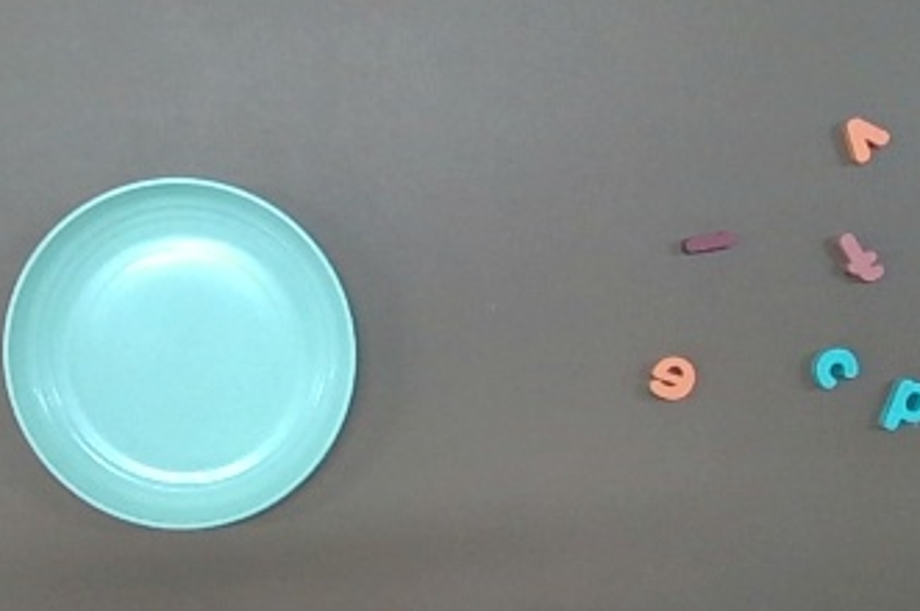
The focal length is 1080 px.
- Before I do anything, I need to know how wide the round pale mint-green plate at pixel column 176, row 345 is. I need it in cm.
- Looks like 19.6 cm.
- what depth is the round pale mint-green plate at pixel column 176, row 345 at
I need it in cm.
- Somewhere near 62.1 cm.
